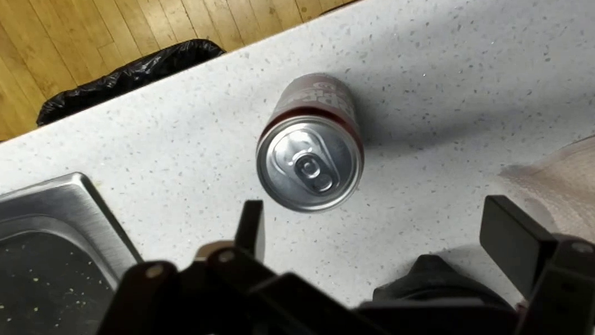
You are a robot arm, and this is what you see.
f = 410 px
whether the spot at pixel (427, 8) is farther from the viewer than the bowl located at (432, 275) No
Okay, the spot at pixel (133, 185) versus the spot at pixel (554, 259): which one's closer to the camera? The spot at pixel (554, 259)
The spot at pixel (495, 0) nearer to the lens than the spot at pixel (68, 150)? Yes
